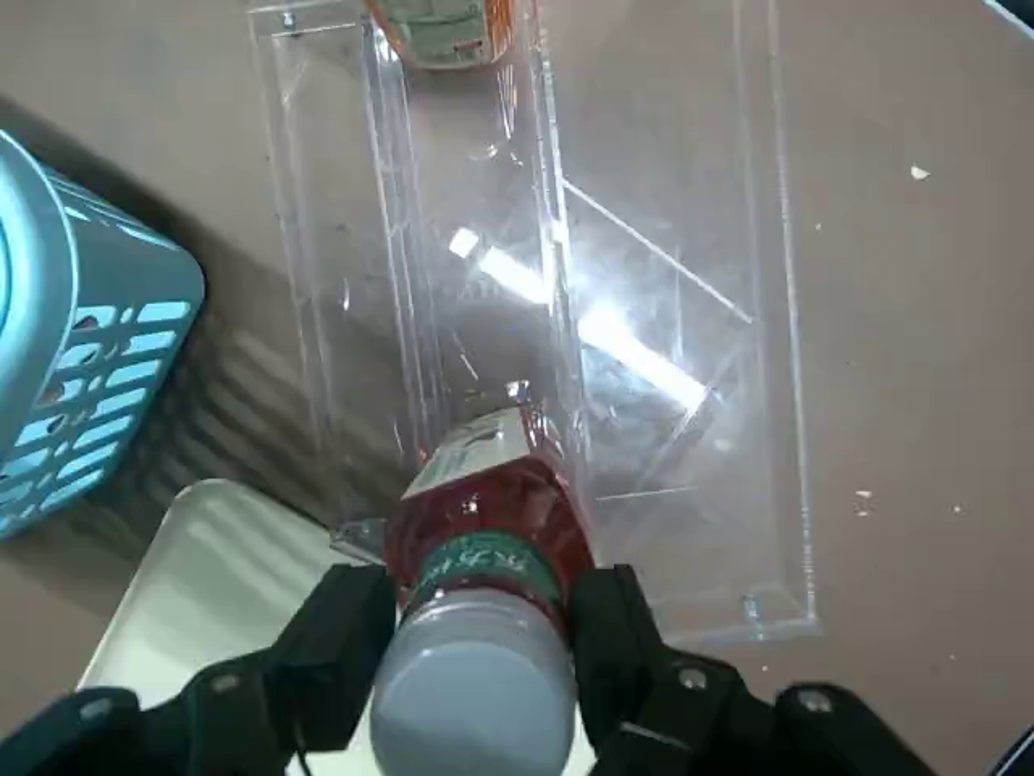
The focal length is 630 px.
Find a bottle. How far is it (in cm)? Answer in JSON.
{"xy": [437, 33], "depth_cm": 25.3}
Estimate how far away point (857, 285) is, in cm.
37.8
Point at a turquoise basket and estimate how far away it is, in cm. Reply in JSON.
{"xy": [102, 298], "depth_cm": 26.7}
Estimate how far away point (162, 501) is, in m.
0.40
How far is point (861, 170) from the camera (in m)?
0.37
